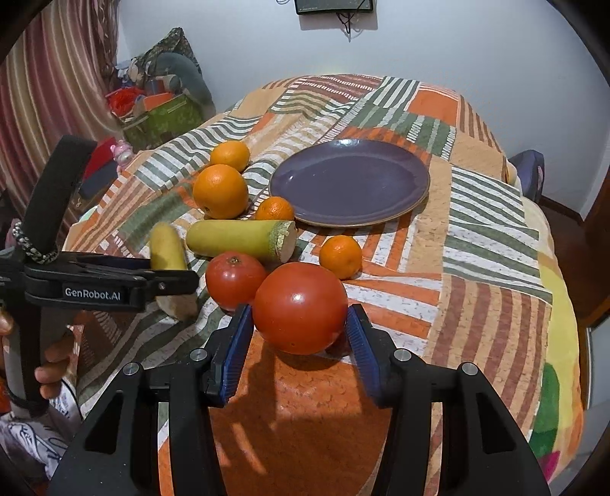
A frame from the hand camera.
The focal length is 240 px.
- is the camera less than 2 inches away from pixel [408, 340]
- Nope
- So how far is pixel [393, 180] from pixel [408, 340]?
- ~7.4 inches
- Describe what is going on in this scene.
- A black gripper with blue inner pads is holding a round red tomato above a surface covered with a patchwork, striped cloth. Several pieces of produce and a dark plate lie on the cloth, and a person's hand holds another black gripper at the left. Behind it are a pale wall, a striped curtain and a pile of assorted belongings.
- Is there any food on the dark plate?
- No, it's empty.
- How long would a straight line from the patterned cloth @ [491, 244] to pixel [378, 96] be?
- ~17.3 inches
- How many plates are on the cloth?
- There is one plate on the cloth.
